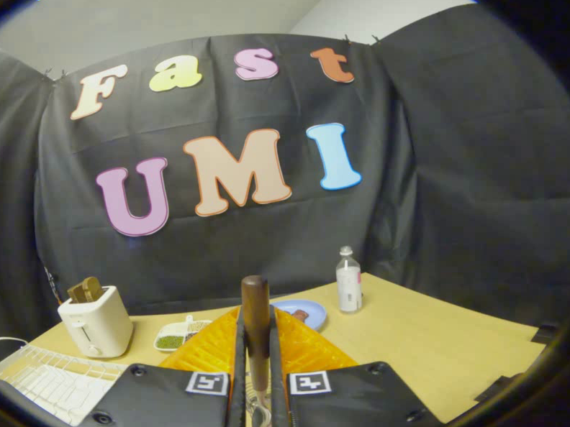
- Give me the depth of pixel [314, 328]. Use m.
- about 0.47m
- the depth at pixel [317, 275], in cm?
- about 90cm
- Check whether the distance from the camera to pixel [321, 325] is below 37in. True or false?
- true
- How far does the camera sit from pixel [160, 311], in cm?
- about 77cm
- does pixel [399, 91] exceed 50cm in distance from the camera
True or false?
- true
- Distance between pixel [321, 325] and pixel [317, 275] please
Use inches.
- about 16in
